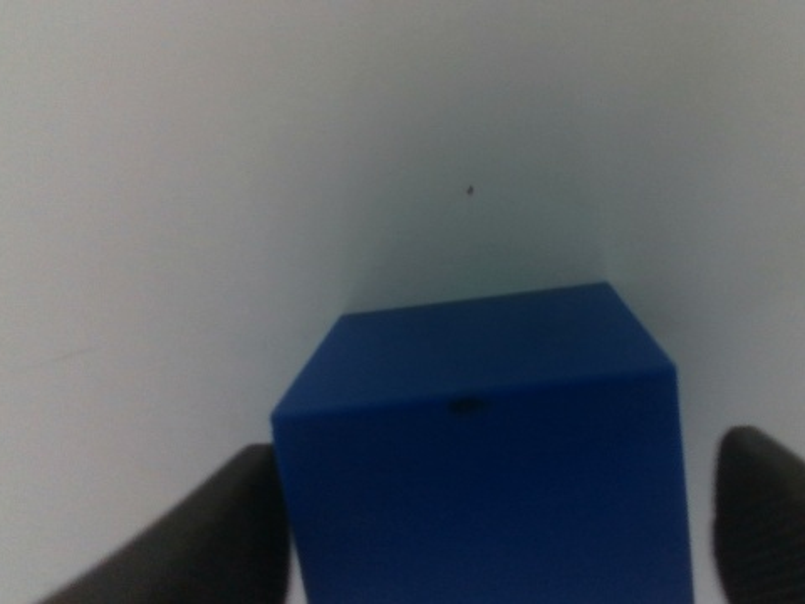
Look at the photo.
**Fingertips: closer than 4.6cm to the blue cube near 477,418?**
yes

